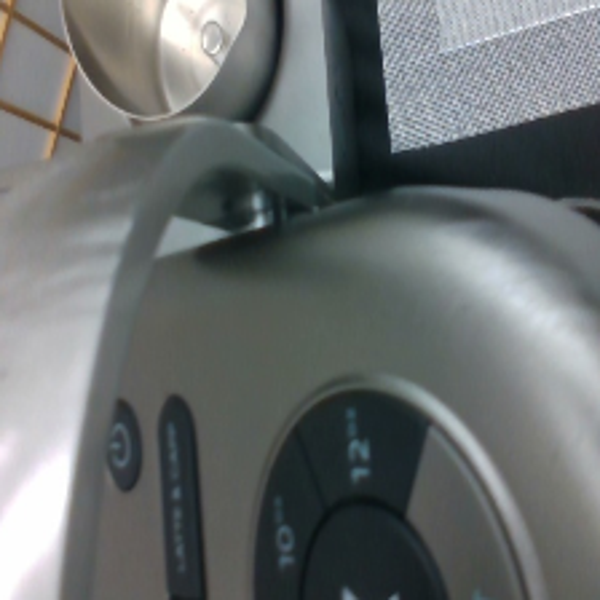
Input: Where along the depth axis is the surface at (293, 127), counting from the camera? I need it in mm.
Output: about 341 mm
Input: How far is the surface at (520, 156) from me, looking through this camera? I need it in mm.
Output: about 447 mm
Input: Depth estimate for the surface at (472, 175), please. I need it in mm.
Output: about 452 mm
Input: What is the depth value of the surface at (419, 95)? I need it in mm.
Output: about 461 mm
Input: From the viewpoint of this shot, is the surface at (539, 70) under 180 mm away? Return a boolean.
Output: false
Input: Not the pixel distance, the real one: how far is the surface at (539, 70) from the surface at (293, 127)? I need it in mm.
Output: about 199 mm
